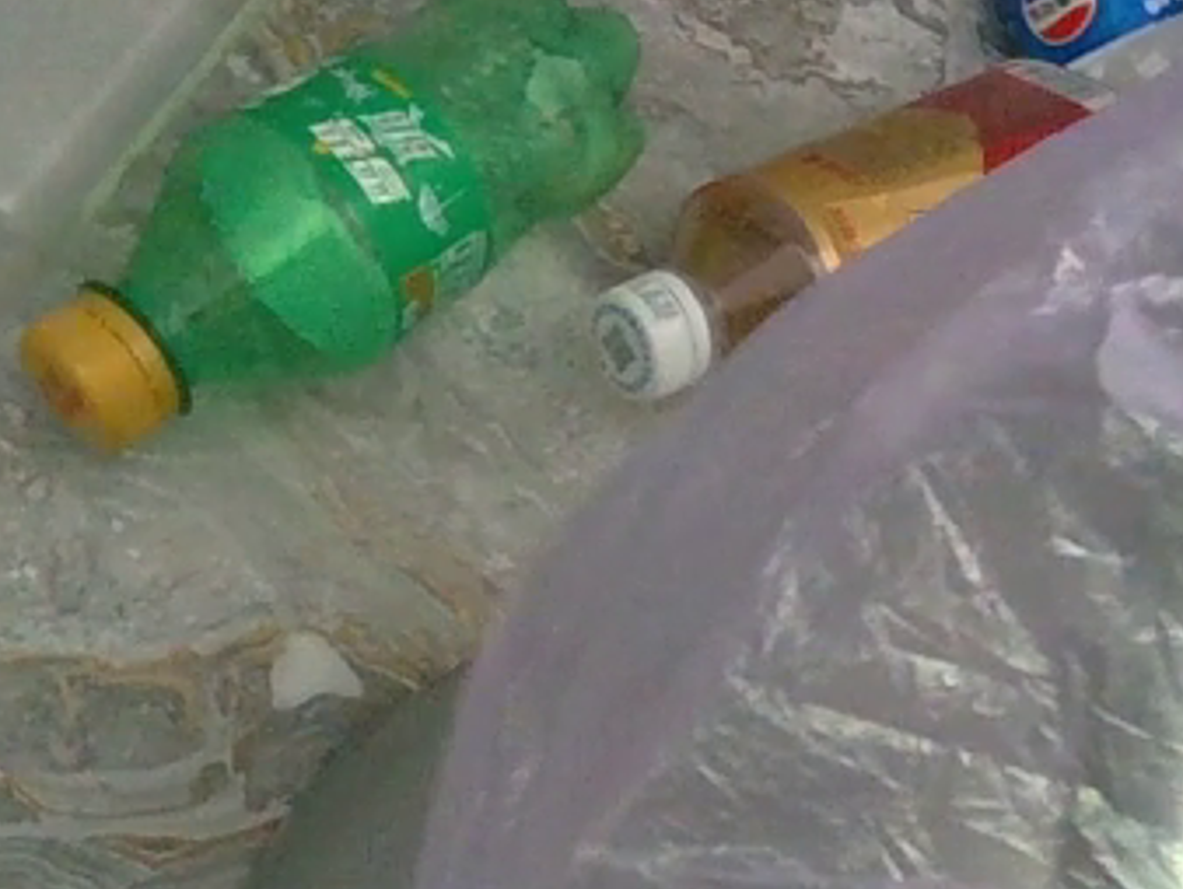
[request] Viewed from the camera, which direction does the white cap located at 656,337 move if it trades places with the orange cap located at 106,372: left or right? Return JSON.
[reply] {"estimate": "left"}
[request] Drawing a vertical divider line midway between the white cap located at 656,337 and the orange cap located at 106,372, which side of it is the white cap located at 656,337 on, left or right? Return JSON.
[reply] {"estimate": "right"}
